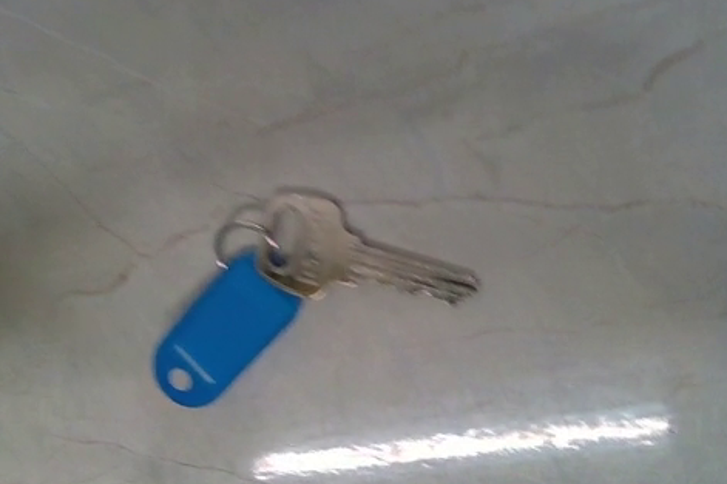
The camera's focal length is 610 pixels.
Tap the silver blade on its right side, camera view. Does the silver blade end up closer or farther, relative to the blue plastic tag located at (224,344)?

closer

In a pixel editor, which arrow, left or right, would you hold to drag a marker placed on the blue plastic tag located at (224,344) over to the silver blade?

right

